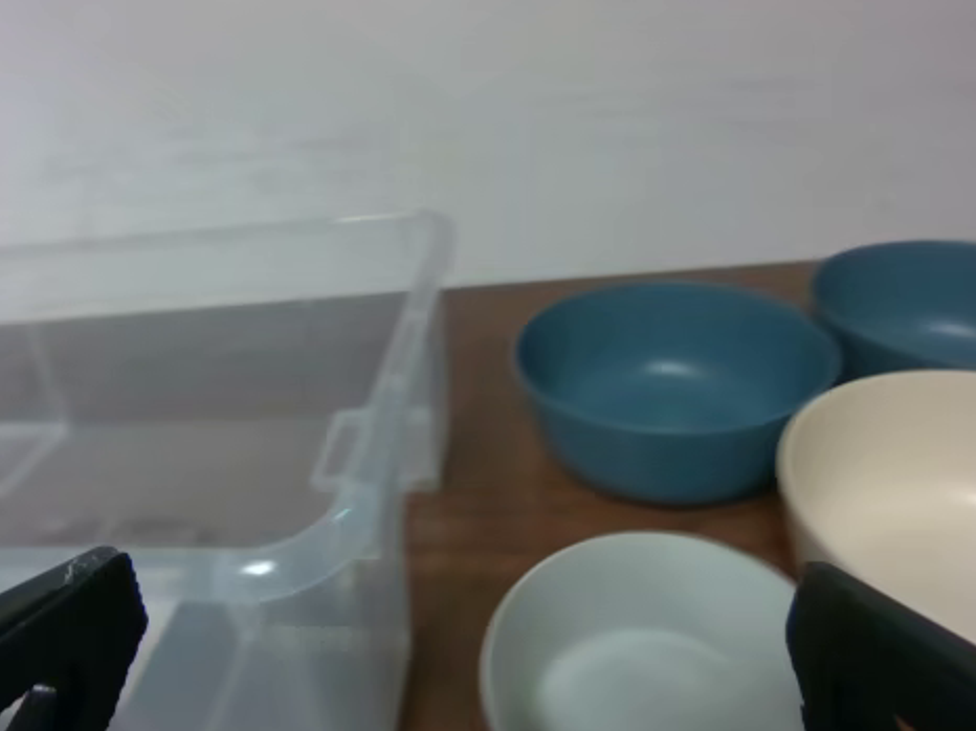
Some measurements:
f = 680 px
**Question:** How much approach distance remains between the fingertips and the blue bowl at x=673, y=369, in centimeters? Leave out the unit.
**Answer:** 32.9

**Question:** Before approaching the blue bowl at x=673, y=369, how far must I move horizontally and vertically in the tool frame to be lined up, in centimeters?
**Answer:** 14.0 to the right / 11.5 down

